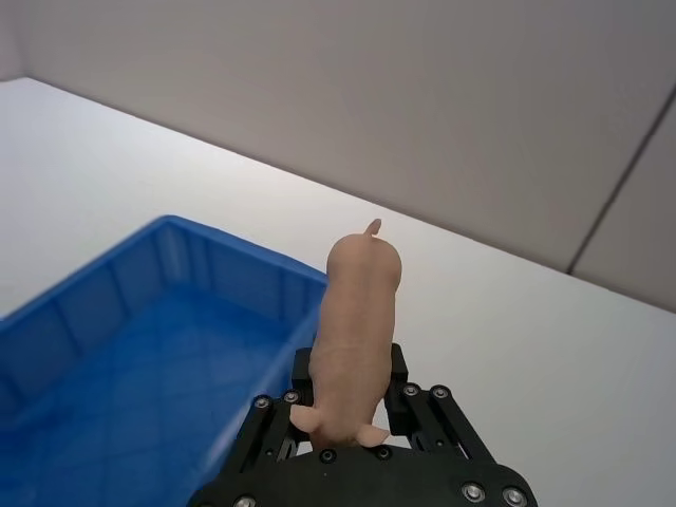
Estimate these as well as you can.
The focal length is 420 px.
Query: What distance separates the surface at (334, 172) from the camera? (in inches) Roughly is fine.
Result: 22
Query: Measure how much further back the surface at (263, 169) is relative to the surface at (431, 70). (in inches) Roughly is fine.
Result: 6
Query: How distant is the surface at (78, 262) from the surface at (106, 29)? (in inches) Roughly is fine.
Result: 16
